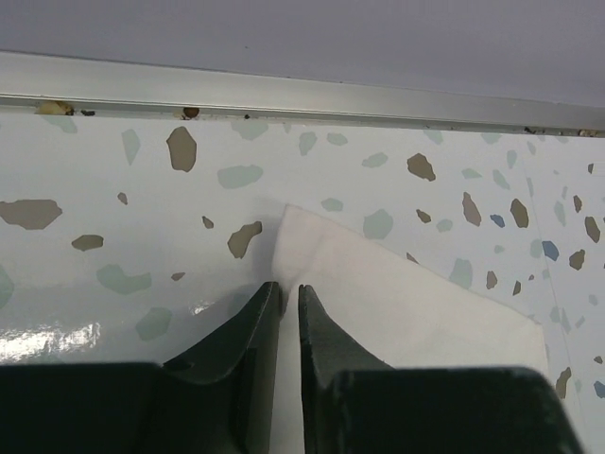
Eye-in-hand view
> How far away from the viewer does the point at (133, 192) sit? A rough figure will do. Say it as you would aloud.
Fifteen centimetres
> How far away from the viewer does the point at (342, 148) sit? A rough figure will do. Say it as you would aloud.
Nineteen centimetres
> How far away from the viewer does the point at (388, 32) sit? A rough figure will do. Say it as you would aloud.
Eighteen centimetres
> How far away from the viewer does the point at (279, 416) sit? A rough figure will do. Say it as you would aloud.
Fifteen centimetres
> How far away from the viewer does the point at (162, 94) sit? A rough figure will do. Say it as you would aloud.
Seventeen centimetres
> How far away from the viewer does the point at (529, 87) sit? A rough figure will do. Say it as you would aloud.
Twenty-six centimetres
